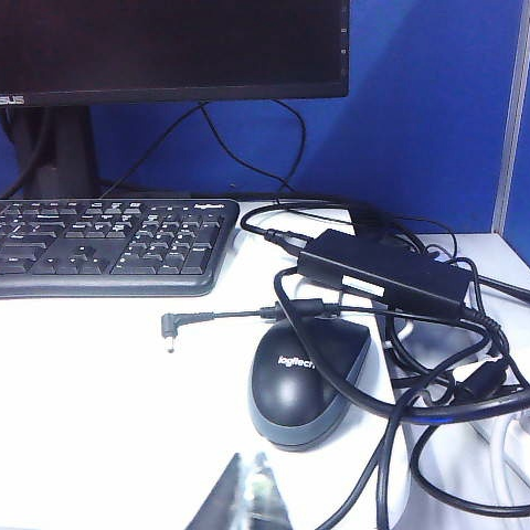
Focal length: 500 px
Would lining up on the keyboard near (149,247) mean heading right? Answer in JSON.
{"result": false}

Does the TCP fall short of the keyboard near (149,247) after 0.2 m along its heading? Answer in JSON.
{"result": true}

